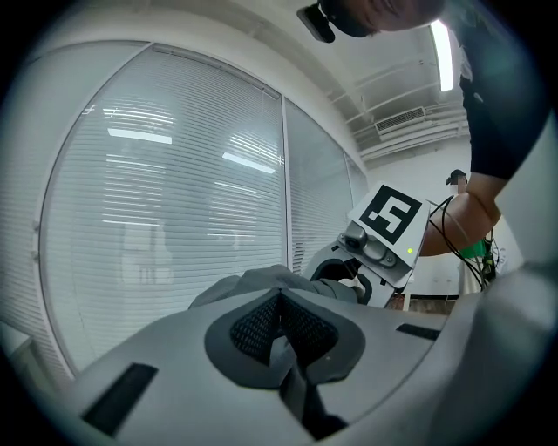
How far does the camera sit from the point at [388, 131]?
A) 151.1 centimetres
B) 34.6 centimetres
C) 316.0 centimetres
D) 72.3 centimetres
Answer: A) 151.1 centimetres
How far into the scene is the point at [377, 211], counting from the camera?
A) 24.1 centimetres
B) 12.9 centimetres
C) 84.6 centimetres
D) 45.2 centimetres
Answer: B) 12.9 centimetres
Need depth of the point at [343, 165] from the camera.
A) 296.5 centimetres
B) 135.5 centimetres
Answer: B) 135.5 centimetres
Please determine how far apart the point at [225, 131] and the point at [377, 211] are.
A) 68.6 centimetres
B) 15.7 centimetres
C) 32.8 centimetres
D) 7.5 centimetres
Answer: A) 68.6 centimetres
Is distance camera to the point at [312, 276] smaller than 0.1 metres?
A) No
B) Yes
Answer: A) No
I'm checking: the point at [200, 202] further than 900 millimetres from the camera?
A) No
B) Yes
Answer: A) No
